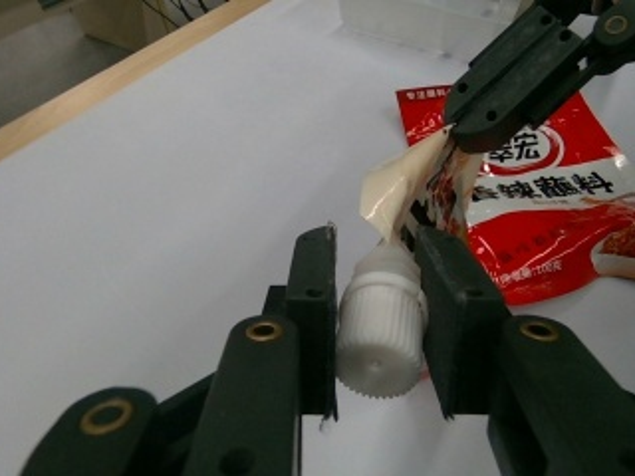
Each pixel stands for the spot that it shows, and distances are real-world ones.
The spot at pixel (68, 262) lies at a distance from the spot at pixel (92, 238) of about 2 cm.
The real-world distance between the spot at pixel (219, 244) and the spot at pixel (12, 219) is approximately 17 cm.
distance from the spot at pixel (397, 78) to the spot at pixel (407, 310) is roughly 38 cm
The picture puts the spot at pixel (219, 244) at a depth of 30 cm.
